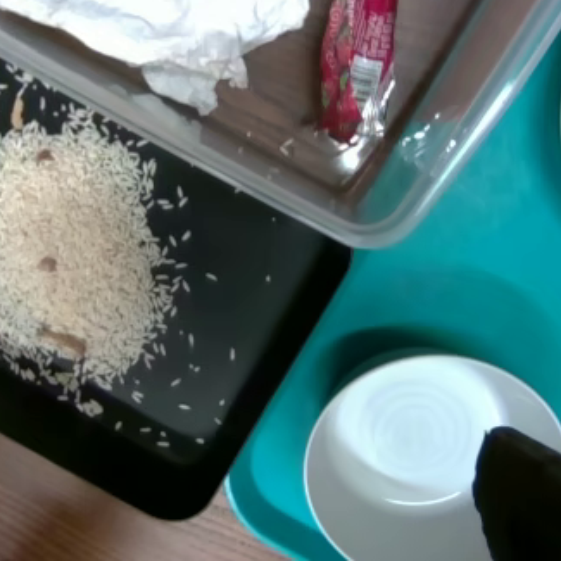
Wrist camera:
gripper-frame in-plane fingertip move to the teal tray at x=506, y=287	Right by 152 mm, down by 74 mm
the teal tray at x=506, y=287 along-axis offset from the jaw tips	181 mm
